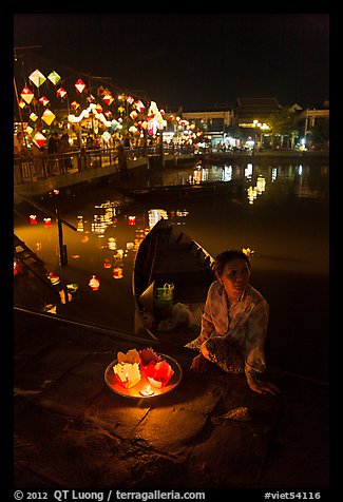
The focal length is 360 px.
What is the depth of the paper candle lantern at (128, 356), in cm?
363.1
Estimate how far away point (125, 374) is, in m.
3.500
